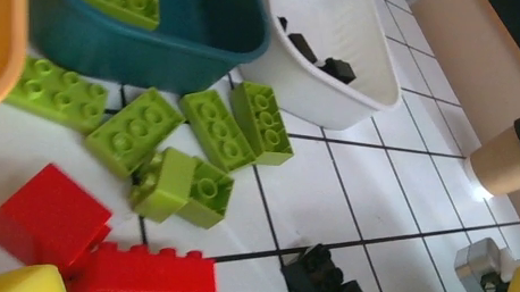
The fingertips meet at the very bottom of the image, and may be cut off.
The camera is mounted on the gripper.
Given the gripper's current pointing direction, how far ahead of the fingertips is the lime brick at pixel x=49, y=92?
0.164 m in the pointing direction.
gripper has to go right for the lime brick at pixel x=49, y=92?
no
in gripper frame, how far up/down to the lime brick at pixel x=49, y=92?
You'd move 0.024 m down.
